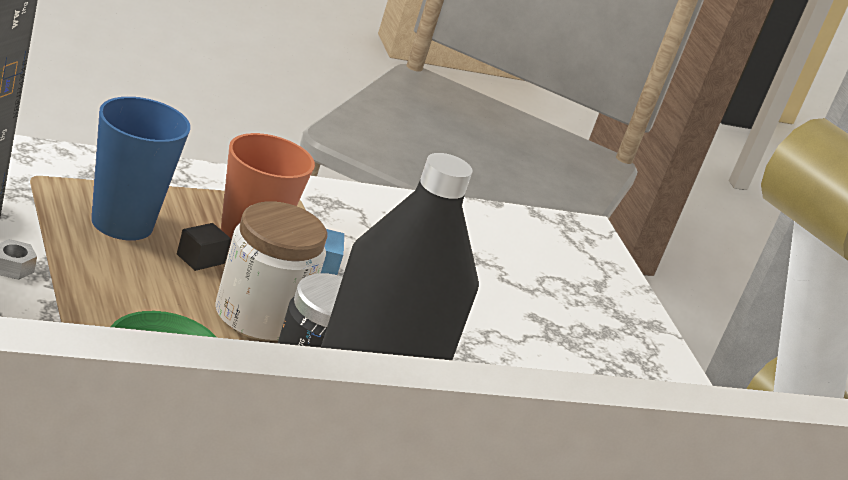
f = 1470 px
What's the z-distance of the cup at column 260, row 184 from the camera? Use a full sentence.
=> The distance from the camera to the cup at column 260, row 184 comes out to 1.32 meters.
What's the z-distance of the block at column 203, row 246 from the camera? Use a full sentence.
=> The distance from the camera to the block at column 203, row 246 comes out to 1.31 meters.
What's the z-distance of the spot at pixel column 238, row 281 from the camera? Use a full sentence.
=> The distance from the camera to the spot at pixel column 238, row 281 comes out to 1.24 meters.
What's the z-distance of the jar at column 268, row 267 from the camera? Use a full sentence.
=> The distance from the camera to the jar at column 268, row 267 comes out to 1.22 meters.
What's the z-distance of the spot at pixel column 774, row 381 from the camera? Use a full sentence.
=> The distance from the camera to the spot at pixel column 774, row 381 comes out to 1.14 meters.
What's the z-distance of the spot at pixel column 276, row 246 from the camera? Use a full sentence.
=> The distance from the camera to the spot at pixel column 276, row 246 comes out to 1.21 meters.
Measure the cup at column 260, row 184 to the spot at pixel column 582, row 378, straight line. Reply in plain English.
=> Straight-line distance, the cup at column 260, row 184 to the spot at pixel column 582, row 378: 0.77 meters.
